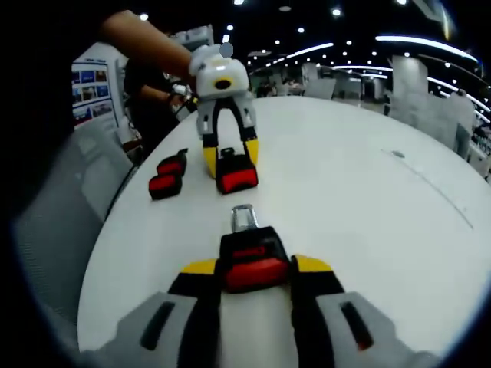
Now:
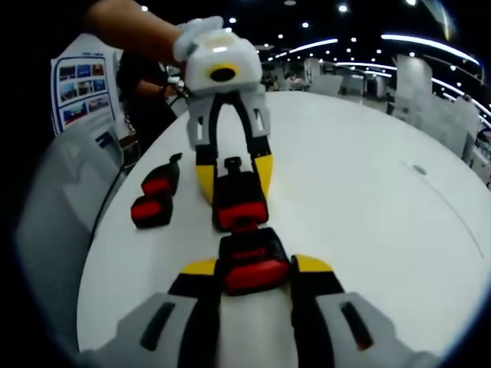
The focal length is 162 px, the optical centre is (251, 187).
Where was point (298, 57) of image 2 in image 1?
[296, 62]
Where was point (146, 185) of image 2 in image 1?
[160, 168]
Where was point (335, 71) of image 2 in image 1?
[333, 75]
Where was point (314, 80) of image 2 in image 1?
[309, 85]
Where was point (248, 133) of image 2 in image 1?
[240, 125]
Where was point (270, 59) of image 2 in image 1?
[268, 65]
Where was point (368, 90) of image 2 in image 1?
[366, 92]
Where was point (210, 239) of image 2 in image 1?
[212, 201]
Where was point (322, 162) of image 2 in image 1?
[306, 150]
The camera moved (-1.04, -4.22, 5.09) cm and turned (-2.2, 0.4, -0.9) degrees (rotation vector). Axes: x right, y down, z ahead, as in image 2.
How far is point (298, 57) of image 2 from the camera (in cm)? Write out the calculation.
Same point in image 1: (296, 62)
Lens distortion: too large to triangulate
Depth by eye ≈ 428.5 cm
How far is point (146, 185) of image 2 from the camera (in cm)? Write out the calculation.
Same point in image 1: (160, 168)
Lens distortion: too large to triangulate
Depth by eye ≈ 18.8 cm
